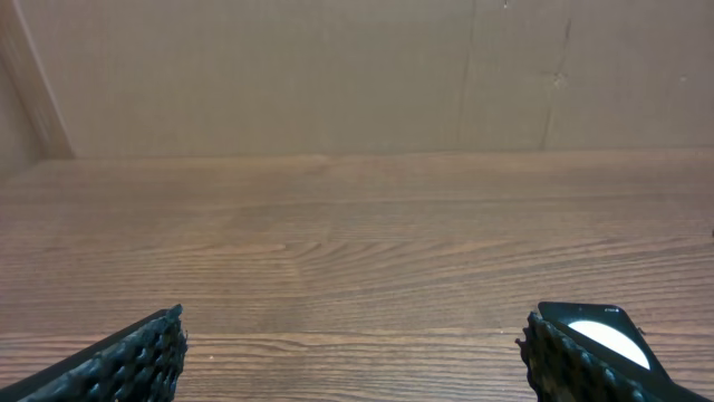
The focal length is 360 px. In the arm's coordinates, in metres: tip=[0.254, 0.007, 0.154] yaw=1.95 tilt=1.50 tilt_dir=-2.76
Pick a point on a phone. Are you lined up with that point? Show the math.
Phone: at (608, 334)
Spot straight below the gripper: below the image
Offset right in the image ≈ 0.196 m
Offset up in the image ≈ 0.128 m
Image right, in the arm's axes = (cos(yaw), sin(yaw)) = (cos(1.95), sin(1.95)) = (-0.370, 0.929)
Image up, in the arm's axes = (-sin(yaw), cos(yaw)) = (-0.929, -0.370)
Move = offset right × image right + offset up × image up = 0.196 × (-0.370, 0.929) + 0.128 × (-0.929, -0.370) = (-0.191, 0.135) m
Goal = tip + move = (0.254, 0.007) + (-0.191, 0.135) = (0.063, 0.142) m
Length of the move = √((-0.191)² + 0.135²) = 0.234 m
Lined up (within 0.02 m)? 0.234 ≥ 0.02, so no
